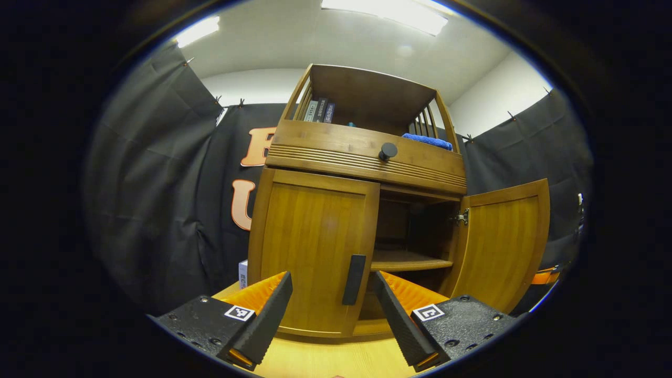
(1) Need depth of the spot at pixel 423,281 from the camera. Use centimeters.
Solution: 46.1
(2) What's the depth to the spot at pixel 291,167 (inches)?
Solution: 14.5
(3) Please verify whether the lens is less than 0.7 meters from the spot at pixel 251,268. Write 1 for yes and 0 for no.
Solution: 1
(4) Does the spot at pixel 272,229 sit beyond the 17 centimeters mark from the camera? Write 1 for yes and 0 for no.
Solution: 1
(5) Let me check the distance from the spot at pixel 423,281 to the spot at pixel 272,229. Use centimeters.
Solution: 54.4
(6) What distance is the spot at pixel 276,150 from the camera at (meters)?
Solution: 0.377
